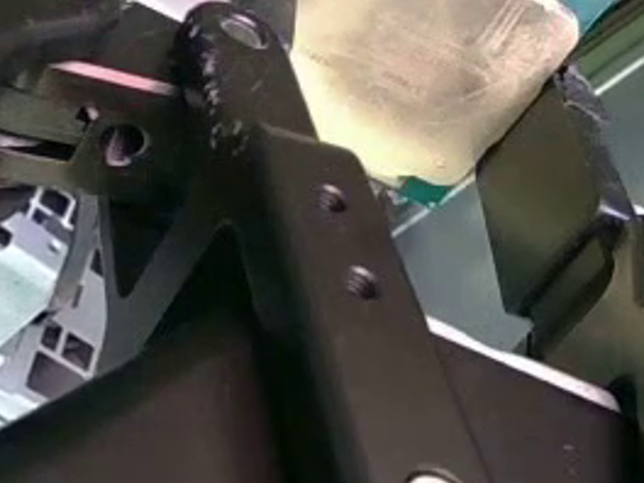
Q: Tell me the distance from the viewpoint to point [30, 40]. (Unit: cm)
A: About 9.3 cm.
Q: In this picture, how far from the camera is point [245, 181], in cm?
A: It's 8.7 cm away.
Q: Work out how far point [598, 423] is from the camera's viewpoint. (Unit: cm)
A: I'd estimate 9.2 cm.
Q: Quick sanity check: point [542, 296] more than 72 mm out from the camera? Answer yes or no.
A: Yes.
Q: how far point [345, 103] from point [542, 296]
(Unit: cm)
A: 4.3 cm
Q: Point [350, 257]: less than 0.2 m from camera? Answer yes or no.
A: Yes.
